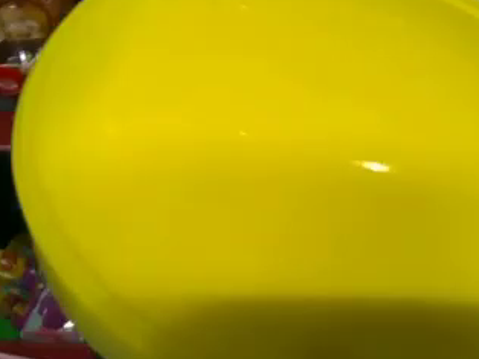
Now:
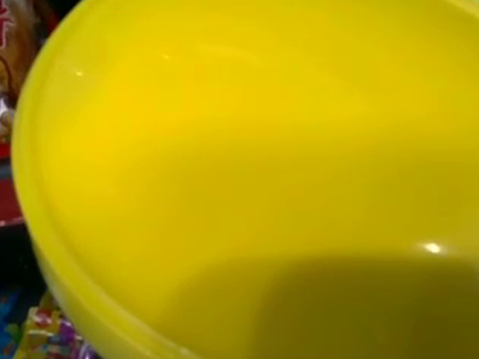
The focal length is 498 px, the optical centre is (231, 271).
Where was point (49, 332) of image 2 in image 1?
[12, 275]
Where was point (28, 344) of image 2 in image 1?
out of view
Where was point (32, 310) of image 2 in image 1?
out of view
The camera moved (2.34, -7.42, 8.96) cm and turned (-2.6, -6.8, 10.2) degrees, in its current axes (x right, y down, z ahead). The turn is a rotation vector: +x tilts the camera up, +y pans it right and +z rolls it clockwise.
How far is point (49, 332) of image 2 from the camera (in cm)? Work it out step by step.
Same point in image 1: (12, 275)
Lens distortion: small
With the camera's turn undone = (12, 275) rotated by (2.6, 6.8, -10.2) degrees = (81, 285)
Shift in y = 285 - 332 = -47 px
Pixels from centre = 285 - 271 = 14 px
Depth = (focal length * move down - pixels from centre * move ahead) / shift = (498 * (-7.42) - 14 * 8.96) / (-47) = (-3695.16 - 125.44) / (-47) = -3820.6 / (-47) = 81.3 cm
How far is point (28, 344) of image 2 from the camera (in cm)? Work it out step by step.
Same point in image 1: out of view, so can't triangulate
Depth by eye: about 79.1 cm
